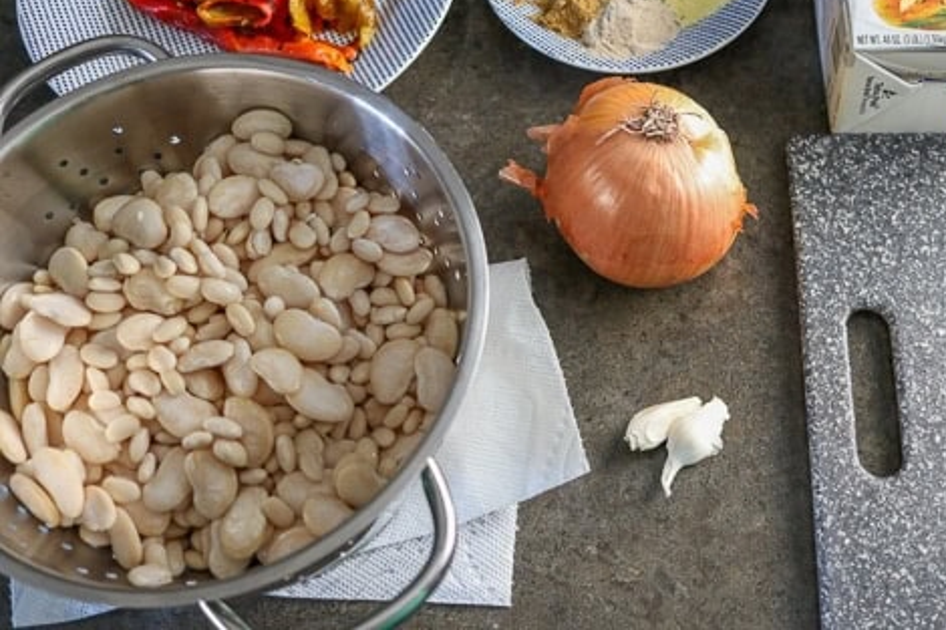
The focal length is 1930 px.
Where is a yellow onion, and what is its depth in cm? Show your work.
Pixel: (639, 184)
Opposite edges: (532, 127), (729, 246)
Span in the image = √((729 − 532)² + (246 − 127)²) = 230 px
Physical span ≈ 10.5 cm
Depth = focal length × physical span ÷ span in the image = 1930 × 10.5 ÷ 230 = 88.1 cm
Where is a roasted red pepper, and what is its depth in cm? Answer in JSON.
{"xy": [232, 13], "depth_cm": 96.9}
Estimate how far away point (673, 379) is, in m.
0.90
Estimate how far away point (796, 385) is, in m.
0.90
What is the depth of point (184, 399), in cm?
81.9
